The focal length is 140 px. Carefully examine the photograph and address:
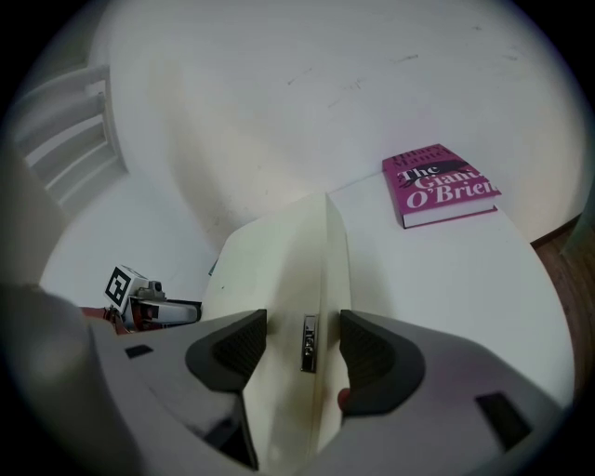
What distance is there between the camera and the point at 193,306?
0.165m

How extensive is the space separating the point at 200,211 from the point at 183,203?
117 millimetres

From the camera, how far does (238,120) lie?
311 mm

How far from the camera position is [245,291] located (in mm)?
124

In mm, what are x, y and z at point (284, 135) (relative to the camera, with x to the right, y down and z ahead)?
(-37, -277, 327)

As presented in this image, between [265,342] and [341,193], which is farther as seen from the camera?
[341,193]

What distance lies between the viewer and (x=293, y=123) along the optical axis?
301mm

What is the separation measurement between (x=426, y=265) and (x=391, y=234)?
0.073m

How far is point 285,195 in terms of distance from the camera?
0.464m

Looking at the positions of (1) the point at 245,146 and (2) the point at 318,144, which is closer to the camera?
(2) the point at 318,144

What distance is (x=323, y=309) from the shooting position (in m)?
0.092

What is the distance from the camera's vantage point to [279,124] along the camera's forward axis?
0.308 meters

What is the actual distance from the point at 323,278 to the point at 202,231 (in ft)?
2.871

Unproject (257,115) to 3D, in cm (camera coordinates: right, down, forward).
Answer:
(-10.9, -32.8, 29.8)

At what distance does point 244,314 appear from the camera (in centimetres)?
8.6

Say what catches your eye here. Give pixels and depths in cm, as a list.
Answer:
- folder (289, 306): 10.3 cm

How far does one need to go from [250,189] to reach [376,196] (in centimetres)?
40.5

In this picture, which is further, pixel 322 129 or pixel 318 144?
pixel 318 144
